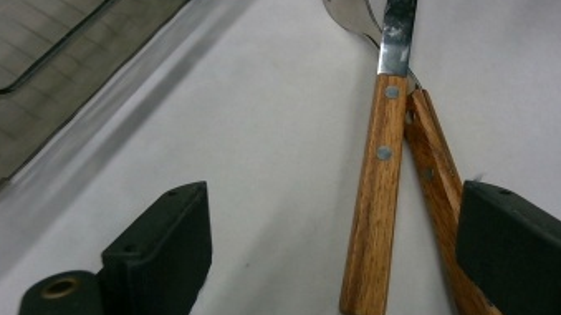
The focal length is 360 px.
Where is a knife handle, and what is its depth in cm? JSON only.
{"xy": [368, 264], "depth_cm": 12.8}
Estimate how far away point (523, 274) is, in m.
0.074
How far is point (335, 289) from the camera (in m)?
0.136
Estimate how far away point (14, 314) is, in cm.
12.5
